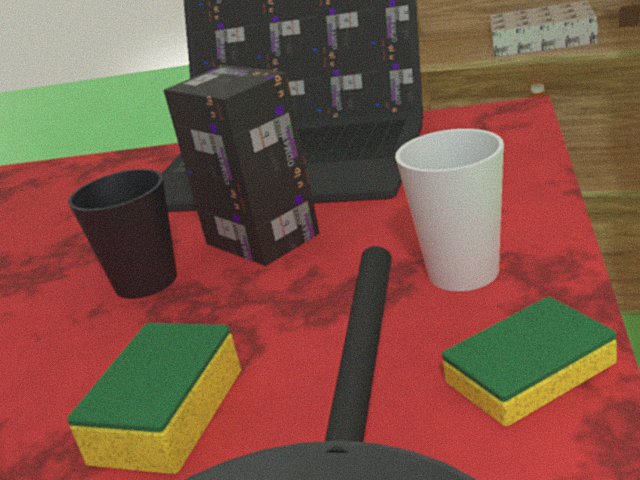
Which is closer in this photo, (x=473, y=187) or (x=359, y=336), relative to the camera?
(x=359, y=336)

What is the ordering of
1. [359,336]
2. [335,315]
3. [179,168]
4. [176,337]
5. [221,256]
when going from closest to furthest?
[359,336] → [176,337] → [335,315] → [221,256] → [179,168]

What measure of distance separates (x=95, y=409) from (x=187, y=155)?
294 millimetres

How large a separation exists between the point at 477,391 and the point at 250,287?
0.260m

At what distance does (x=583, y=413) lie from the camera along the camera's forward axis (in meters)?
0.491

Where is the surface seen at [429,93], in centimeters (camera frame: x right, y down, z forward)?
(28.9, -38.6, 213.6)

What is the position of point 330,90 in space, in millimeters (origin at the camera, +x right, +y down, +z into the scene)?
(13, -184, 997)

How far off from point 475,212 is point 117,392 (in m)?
0.283

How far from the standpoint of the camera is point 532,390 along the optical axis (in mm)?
491

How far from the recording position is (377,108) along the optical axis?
98.2cm

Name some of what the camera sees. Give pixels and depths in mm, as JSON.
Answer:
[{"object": "cup", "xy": [455, 204], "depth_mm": 592}, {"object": "box", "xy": [244, 161], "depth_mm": 688}]

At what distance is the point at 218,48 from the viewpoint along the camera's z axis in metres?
1.035

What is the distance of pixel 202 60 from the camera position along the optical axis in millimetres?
1043

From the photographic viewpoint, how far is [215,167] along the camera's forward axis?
0.717 m

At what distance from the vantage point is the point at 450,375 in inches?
20.79

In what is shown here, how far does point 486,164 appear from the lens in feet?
1.907

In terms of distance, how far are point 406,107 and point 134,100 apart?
381.7 centimetres

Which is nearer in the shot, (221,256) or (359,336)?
(359,336)
